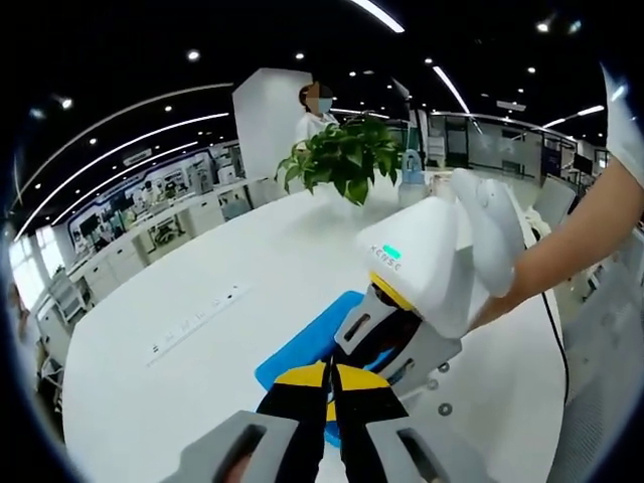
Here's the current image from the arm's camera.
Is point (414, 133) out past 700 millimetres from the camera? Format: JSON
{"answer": true}
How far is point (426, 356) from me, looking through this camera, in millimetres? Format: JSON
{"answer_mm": 114}
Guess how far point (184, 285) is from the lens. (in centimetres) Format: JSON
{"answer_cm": 45.9}
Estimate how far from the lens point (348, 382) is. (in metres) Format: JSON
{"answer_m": 0.087}
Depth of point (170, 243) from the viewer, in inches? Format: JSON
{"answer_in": 125.7}
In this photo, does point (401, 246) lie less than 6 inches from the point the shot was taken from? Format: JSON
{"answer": true}
